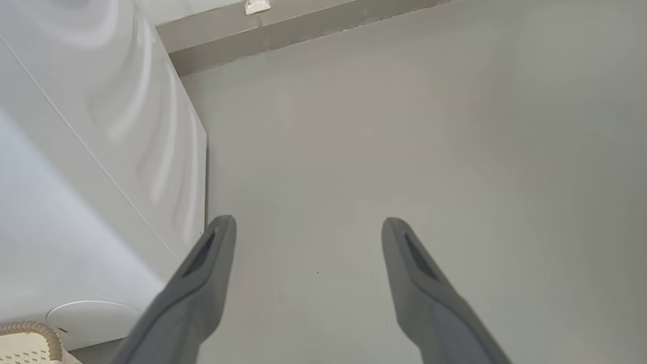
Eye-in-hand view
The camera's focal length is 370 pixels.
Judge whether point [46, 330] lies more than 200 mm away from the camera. Yes
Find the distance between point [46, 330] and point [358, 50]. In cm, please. 77.7 cm
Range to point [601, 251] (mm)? 433 mm
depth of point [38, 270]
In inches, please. 13.0 in
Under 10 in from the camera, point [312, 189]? No
